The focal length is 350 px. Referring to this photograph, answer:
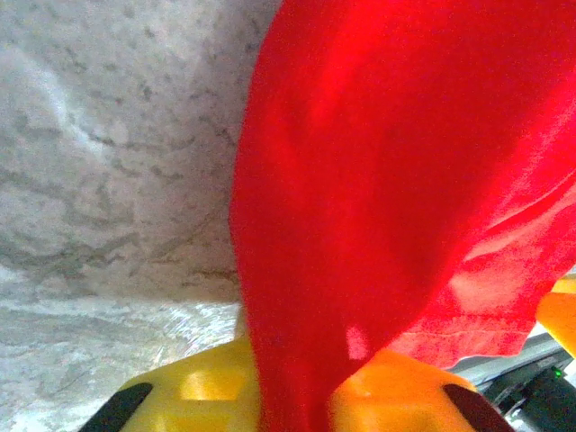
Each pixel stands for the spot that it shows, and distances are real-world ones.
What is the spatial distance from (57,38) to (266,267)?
0.152ft

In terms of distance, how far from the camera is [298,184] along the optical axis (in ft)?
0.21

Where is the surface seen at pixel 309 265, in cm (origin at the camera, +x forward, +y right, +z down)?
(6.7, 0.3, 0.9)

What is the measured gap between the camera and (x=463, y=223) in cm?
8.1

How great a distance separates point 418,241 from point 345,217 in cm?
2.1

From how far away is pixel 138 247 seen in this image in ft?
0.21

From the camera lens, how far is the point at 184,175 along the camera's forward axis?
61mm

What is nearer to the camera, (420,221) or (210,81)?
(210,81)

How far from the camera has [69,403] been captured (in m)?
0.08

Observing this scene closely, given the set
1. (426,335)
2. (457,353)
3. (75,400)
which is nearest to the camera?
(75,400)

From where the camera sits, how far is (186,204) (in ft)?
0.21

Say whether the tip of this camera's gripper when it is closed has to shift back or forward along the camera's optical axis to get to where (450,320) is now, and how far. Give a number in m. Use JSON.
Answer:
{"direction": "forward", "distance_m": 0.049}

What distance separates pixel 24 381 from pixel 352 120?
0.267ft

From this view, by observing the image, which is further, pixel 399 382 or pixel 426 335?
pixel 426 335

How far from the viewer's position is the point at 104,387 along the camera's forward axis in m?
0.08

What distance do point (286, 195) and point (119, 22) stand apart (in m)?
0.04

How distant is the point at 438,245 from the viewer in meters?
0.08

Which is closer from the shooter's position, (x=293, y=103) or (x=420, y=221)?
(x=293, y=103)

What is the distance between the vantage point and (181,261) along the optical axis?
0.07 m

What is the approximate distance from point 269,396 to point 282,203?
0.03m

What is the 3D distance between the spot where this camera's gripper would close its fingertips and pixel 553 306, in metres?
0.15

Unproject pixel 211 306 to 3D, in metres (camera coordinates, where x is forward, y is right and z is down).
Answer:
(0.082, -0.019, 0.021)

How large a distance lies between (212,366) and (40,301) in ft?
0.11

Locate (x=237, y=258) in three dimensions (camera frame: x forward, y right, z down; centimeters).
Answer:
(7.1, -1.1, 0.8)

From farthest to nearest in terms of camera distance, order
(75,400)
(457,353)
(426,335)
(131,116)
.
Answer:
(457,353) > (426,335) > (75,400) > (131,116)

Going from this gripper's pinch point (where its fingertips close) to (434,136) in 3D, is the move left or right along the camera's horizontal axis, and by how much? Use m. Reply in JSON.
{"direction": "right", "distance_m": 0.029}

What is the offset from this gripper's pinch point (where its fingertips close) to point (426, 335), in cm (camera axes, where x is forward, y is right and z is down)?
(4.5, 5.1, 1.2)
